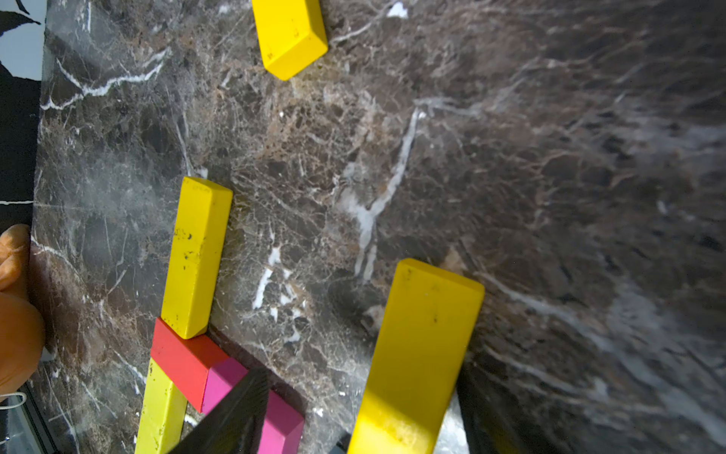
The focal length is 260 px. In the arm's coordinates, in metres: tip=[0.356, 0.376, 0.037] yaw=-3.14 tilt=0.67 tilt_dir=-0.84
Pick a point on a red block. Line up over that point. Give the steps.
Red block: pixel (185, 358)
Going straight down, the gripper lands at: (366, 373)
Offset right in the image ≈ -0.123 m
Offset up in the image ≈ -0.020 m (as if seen from straight overhead; perspective puts the point's pixel above the landing spot)
Image right, in the arm's axes = (cos(yaw), sin(yaw)) = (cos(-3.14), sin(-3.14)) = (-1.000, -0.002)
Image up, in the arm's axes = (-sin(yaw), cos(yaw)) = (0.002, -1.000)
Move = offset right × image right + offset up × image up = -0.123 × (-1.000, -0.002) + (-0.020) × (0.002, -1.000) = (0.123, 0.020) m
Target = tip + move = (0.356, 0.376) + (0.123, 0.020) = (0.479, 0.396) m
Distance to move = √(0.123² + 0.020²) = 0.125 m
Lined up already (within 0.02 m)? 0.125 ≥ 0.02, so no
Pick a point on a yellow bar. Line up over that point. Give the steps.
Yellow bar: pixel (435, 300)
Going straight down, the gripper lands at: (366, 373)
Offset right in the image ≈ 0.027 m
Offset up in the image ≈ 0.030 m
Image right, in the arm's axes = (cos(yaw), sin(yaw)) = (cos(-3.14), sin(-3.14)) = (-1.000, -0.002)
Image up, in the arm's axes = (-sin(yaw), cos(yaw)) = (0.002, -1.000)
Move = offset right × image right + offset up × image up = 0.027 × (-1.000, -0.002) + 0.030 × (0.002, -1.000) = (-0.027, -0.030) m
Target = tip + move = (0.356, 0.376) + (-0.027, -0.030) = (0.329, 0.346) m
Distance to move = √((-0.027)² + (-0.030)²) = 0.040 m
Lined up already (within 0.02 m)? 0.040 ≥ 0.02, so no
